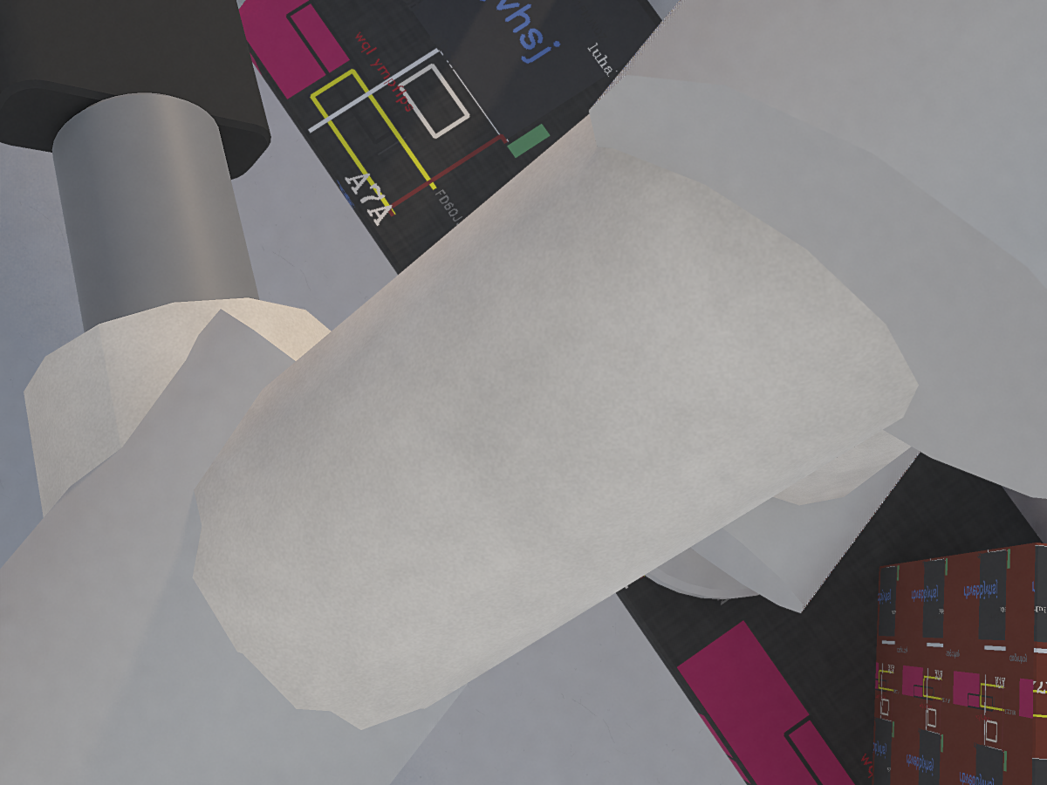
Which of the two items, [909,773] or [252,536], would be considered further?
[909,773]

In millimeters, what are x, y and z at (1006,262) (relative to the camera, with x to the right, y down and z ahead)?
(62, -17, 172)

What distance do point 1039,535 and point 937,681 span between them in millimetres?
155

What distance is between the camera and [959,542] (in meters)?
0.721

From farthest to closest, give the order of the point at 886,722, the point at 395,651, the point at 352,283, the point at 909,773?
the point at 352,283
the point at 886,722
the point at 909,773
the point at 395,651

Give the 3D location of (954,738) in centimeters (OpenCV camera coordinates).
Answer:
(18.4, 14.8, 57.6)

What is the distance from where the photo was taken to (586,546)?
10.05 inches

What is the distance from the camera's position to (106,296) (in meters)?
0.348

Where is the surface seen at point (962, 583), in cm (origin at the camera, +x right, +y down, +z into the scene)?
(18.9, 8.2, 58.2)

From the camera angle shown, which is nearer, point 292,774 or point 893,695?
point 292,774

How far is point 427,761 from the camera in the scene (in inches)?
55.82

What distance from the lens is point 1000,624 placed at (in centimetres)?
53.3

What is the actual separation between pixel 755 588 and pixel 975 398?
1.186ft

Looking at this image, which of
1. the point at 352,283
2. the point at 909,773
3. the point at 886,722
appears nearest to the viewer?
the point at 909,773

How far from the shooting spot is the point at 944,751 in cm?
58.9

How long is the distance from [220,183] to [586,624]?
1123 millimetres

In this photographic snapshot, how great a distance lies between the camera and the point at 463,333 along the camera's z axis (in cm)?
24.8

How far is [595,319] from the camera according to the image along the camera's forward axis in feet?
0.762

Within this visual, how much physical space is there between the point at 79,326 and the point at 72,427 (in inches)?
48.72

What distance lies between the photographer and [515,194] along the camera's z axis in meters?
0.254

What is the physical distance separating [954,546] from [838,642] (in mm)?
81

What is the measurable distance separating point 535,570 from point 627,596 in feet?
1.525

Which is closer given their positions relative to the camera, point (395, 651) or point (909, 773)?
point (395, 651)
